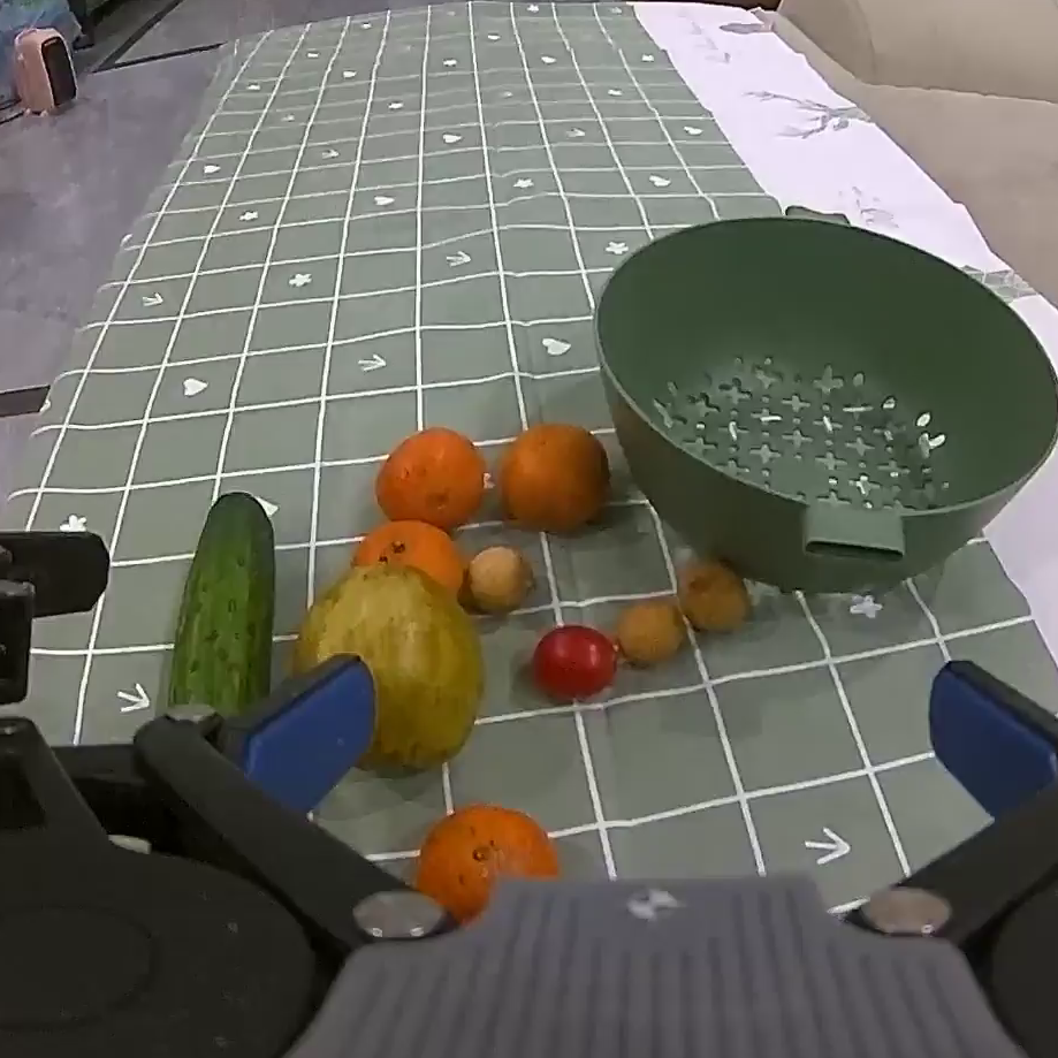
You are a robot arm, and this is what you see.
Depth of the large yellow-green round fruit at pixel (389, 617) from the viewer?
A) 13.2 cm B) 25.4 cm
B
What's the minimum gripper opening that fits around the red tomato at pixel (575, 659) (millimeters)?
30 mm
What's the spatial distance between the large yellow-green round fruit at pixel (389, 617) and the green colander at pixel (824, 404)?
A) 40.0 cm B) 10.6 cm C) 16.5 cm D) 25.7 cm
D
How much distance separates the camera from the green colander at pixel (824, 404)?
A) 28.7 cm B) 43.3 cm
B
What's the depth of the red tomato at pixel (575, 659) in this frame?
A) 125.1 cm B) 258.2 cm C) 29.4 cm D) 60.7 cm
C
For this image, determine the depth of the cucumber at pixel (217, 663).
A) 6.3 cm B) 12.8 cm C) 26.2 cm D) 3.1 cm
C
